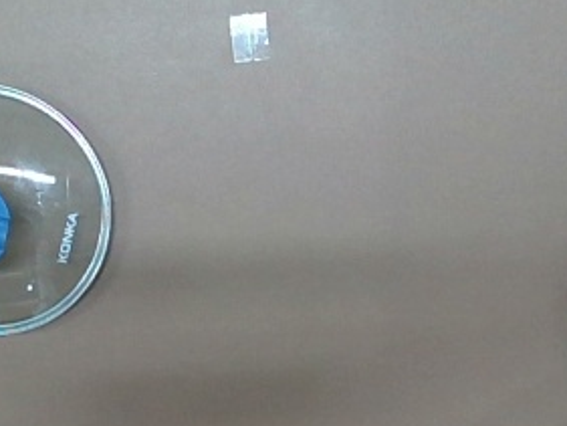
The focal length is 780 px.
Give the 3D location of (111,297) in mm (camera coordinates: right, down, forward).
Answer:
(-121, 60, 546)

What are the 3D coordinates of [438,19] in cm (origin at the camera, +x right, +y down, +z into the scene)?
(10.3, -12.7, 53.9)

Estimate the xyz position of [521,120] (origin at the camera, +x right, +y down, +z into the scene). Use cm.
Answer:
(16.3, -6.2, 55.2)

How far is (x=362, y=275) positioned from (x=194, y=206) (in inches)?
5.03

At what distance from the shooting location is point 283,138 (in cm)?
54.1

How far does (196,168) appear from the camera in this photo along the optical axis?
539 mm

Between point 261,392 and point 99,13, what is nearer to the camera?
point 99,13

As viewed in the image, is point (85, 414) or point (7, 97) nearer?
point (7, 97)

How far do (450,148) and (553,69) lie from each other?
0.282 feet

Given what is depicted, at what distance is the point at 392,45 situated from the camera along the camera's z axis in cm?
53.9

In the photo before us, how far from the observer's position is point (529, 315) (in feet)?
1.875

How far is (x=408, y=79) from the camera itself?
0.543m

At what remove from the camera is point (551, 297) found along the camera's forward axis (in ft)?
1.873

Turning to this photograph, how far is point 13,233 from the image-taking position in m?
0.531

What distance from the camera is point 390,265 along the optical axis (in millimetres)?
559

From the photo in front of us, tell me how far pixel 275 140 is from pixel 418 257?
131mm

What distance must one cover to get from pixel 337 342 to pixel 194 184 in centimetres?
15.3

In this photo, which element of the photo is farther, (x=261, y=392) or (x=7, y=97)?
(x=261, y=392)

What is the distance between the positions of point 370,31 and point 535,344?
0.833 ft

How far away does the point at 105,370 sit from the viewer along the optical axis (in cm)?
55.2

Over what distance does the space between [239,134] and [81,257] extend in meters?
0.138
